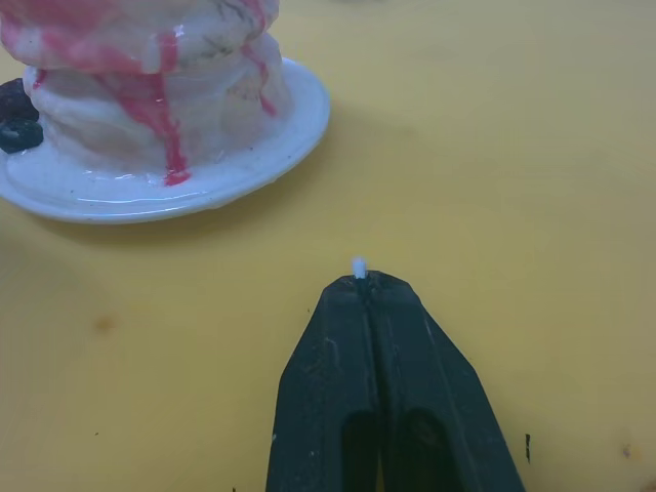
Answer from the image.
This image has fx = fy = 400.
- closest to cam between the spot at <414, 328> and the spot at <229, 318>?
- the spot at <414, 328>
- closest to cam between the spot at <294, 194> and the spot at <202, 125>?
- the spot at <202, 125>
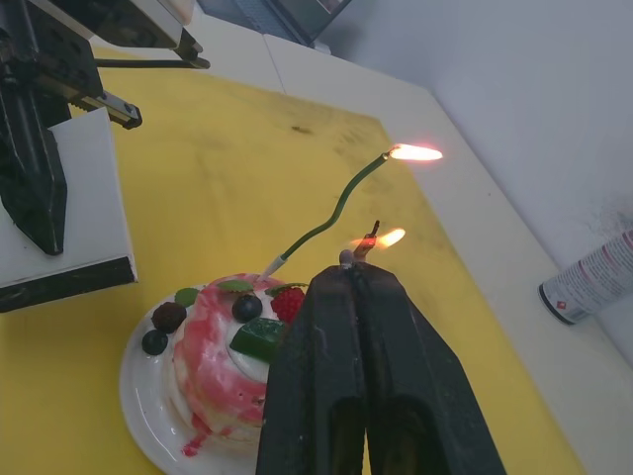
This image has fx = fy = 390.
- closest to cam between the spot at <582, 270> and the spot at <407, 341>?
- the spot at <407, 341>
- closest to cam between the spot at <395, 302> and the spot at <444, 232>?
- the spot at <395, 302>
